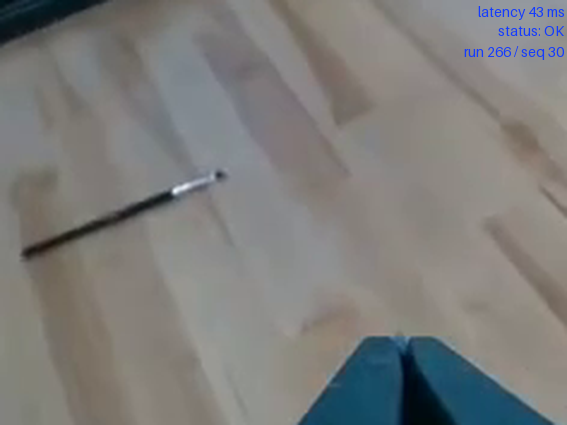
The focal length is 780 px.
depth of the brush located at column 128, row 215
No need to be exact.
527 millimetres.
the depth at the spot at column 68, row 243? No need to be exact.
522 millimetres.
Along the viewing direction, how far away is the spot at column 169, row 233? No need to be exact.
505 millimetres.
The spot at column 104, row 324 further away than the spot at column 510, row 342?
Yes.
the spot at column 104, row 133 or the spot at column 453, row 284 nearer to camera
The spot at column 453, row 284.
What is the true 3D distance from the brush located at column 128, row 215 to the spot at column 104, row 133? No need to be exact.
92 millimetres.
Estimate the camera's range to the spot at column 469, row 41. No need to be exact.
565 millimetres.
